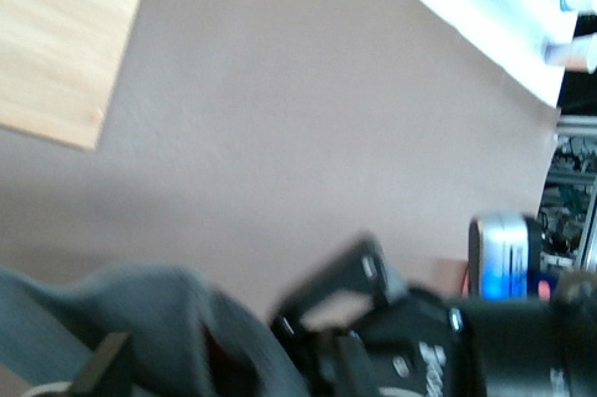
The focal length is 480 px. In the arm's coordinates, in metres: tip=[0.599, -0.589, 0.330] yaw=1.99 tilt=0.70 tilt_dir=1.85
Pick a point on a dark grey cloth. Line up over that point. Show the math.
Dark grey cloth: pixel (36, 328)
Spot straight below the gripper: (181, 337)
Offset right in the picture ≈ -0.046 m
Offset up in the picture ≈ 0.008 m
Picture right, in the arm's axes = (cos(yaw), sin(yaw)) = (cos(1.99), sin(1.99)) = (-0.407, 0.913)
Picture up, in the arm's axes = (-sin(yaw), cos(yaw)) = (-0.913, -0.407)
Move = offset right × picture right + offset up × picture up = -0.046 × (-0.407, 0.913) + 0.008 × (-0.913, -0.407) = (0.011, -0.045) m
Target = tip + move = (0.599, -0.589) + (0.011, -0.045) = (0.610, -0.634) m
Length of the move = √(0.011² + (-0.045)²) = 0.046 m
Lined up to begin with (within 0.02 m)? 0.046 ≥ 0.02, so no
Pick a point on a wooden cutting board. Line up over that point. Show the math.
Wooden cutting board: pixel (1, 26)
Spot straight below the gripper: (181, 337)
Offset right in the picture ≈ 0.009 m (measured parallel to the ground, though from here the point appears left of the landing spot)
Offset up in the picture ≈ 0.159 m
Picture right, in the arm's axes = (cos(yaw), sin(yaw)) = (cos(1.99), sin(1.99)) = (-0.407, 0.913)
Picture up, in the arm's axes = (-sin(yaw), cos(yaw)) = (-0.913, -0.407)
Move = offset right × picture right + offset up × picture up = 0.009 × (-0.407, 0.913) + 0.159 × (-0.913, -0.407) = (-0.149, -0.056) m
Target = tip + move = (0.599, -0.589) + (-0.149, -0.056) = (0.450, -0.645) m
Length of the move = √((-0.149)² + (-0.056)²) = 0.159 m
Lined up to begin with (within 0.02 m)? 0.159 ≥ 0.02, so no
